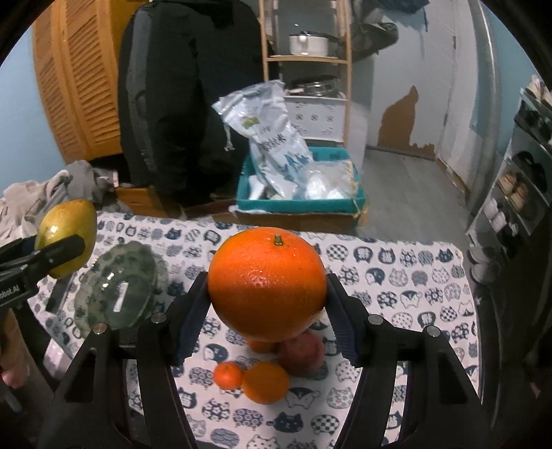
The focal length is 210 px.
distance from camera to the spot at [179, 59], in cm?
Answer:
43.7 cm.
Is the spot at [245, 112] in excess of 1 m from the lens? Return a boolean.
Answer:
False
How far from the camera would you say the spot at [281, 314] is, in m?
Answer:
0.088 m.
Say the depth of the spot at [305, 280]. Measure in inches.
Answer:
3.6 in.
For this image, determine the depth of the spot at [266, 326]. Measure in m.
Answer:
0.090 m.
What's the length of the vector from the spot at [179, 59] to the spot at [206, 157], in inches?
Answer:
13.8 in.
